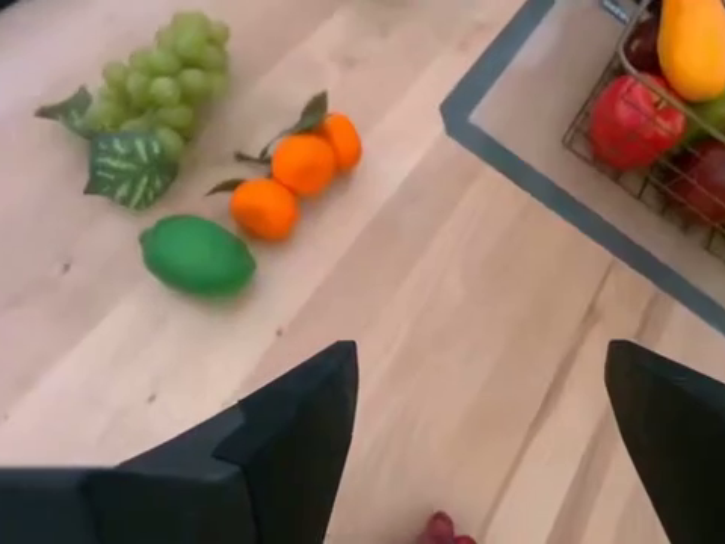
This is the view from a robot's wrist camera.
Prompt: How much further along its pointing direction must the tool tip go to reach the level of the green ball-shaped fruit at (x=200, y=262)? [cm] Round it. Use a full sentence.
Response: Counting only the direction the gripper points, the green ball-shaped fruit at (x=200, y=262) is ahead of the jaw tips by 18 centimeters.

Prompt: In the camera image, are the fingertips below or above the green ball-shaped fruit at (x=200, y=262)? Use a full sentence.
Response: The fingertips appear below the green ball-shaped fruit at (x=200, y=262) in the camera image.

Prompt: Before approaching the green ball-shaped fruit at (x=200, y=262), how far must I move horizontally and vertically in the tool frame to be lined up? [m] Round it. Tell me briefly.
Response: Shift 0.15 meters to the left and 0.04 meters down.

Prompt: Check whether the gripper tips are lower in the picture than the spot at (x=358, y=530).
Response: No.

